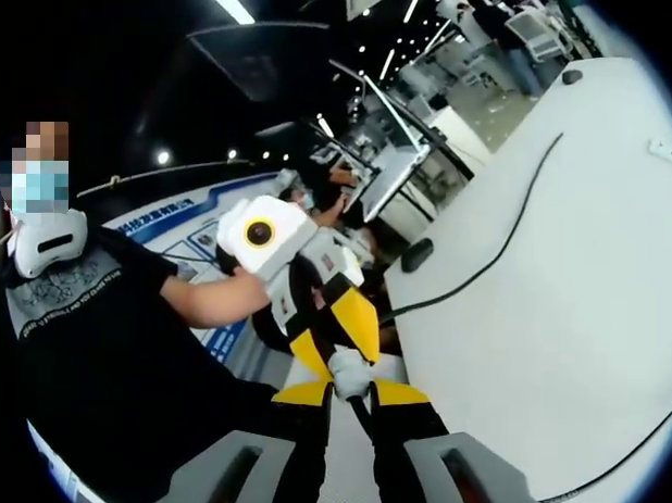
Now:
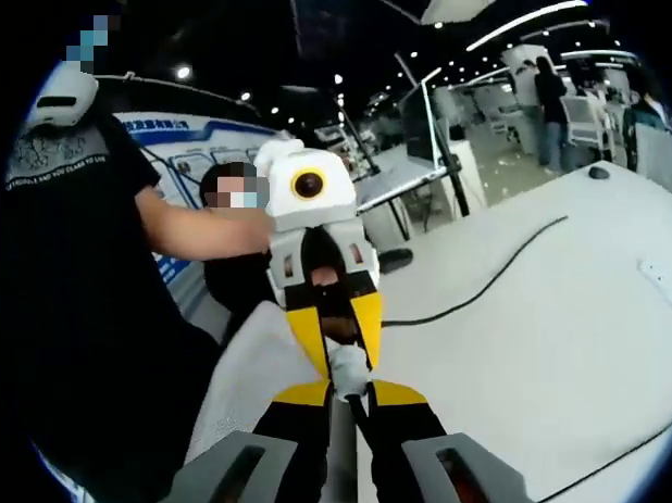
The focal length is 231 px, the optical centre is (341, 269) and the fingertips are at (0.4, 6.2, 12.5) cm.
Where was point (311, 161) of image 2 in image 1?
[251, 213]
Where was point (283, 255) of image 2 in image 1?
[279, 297]
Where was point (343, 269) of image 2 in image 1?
[320, 283]
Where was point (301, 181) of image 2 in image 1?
[252, 234]
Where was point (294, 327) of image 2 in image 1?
[298, 353]
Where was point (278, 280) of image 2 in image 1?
[280, 320]
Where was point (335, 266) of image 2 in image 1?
[315, 284]
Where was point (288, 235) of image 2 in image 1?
[276, 277]
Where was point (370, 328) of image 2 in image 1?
[355, 326]
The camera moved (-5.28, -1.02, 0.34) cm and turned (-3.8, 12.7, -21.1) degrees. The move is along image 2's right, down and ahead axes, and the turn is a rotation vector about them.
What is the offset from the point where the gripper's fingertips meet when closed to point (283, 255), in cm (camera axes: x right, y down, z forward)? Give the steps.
Match in image 1: (279, 297)
Lens distortion: small
Corrected for the turn = (279, 297) rotated by (3.8, -12.7, 21.1) degrees = (217, 247)
Shift in x = 217 - 283 = -66 px
Pixels from centre = 217 - 341 = -124 px
Depth = (focal length * move right - pixels from centre * move ahead) / shift = (231 * (-5.28) - (-124) * 0.34) / (-66) = (-1219.68 - (-42.16)) / (-66) = -1177.52 / (-66) = 17.8 cm
Right of the camera: about -4.7 cm
Down from the camera: about -1.1 cm
Offset = (right, down, depth) - fingertips = (-4.7, -1.1, 17.8) - (0.4, 6.2, 12.5) = (-5.1, -7.3, 5.3) cm
Between the fingers? no
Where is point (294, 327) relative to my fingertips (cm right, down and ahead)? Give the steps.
Match in image 1: (298, 353)
Lens distortion: small
Corrected for the turn = (298, 353) rotated by (3.8, -12.7, 21.1) degrees = (217, 311)
Shift in x = 217 - 294 = -77 px
Pixels from centre = 217 - 341 = -124 px
Depth = (focal length * move right - pixels from centre * move ahead) / shift = (231 * (-5.28) - (-124) * 0.34) / (-77) = (-1219.68 - (-42.16)) / (-77) = -1177.52 / (-77) = 15.3 cm
Right of the camera: about -3.3 cm
Down from the camera: about 4.0 cm
Offset = (right, down, depth) - fingertips = (-3.3, 4.0, 15.3) - (0.4, 6.2, 12.5) = (-3.7, -2.2, 2.8) cm
Between the fingers? no
